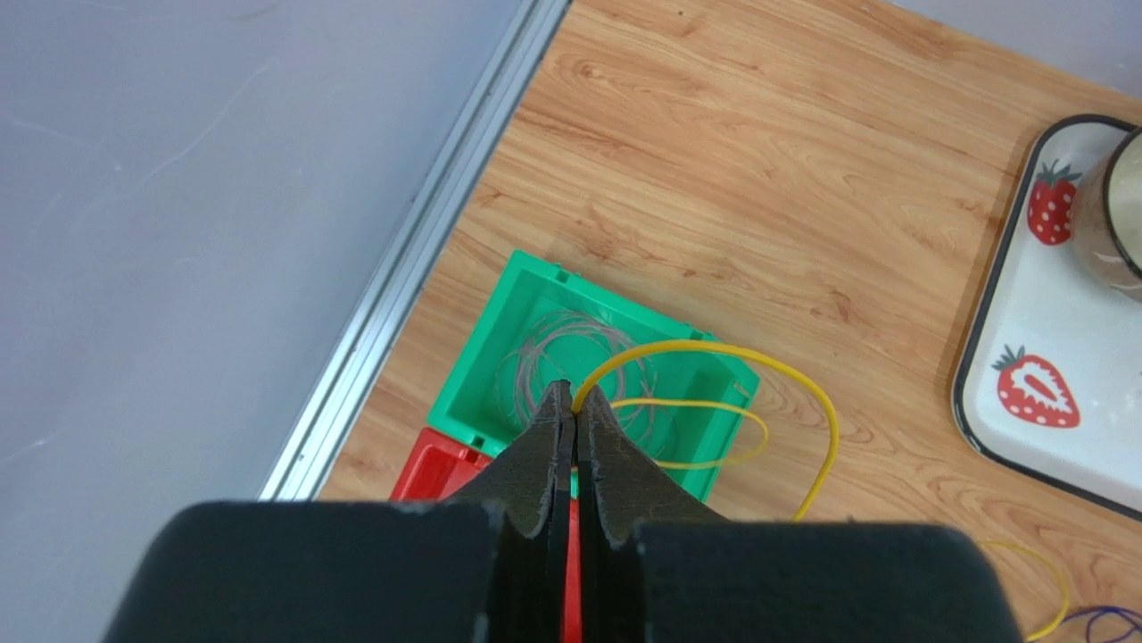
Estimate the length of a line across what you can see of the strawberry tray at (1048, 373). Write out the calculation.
Actual size ≈ 25.2 cm
Edges: (1046, 130), (1046, 481)
Size in the image = 481 - 130 = 351 px
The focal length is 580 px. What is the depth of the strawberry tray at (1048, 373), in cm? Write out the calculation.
Depth = focal length · actual size / size in the image = 580 · 25.2 / 351 = 41.6 cm
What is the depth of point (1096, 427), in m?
0.40
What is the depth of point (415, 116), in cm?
43.8
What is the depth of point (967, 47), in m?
0.45
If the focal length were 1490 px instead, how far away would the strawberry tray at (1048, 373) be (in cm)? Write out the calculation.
Depth = focal length · actual size / size in the image = 1490 · 25.2 / 351 = 107.0 cm
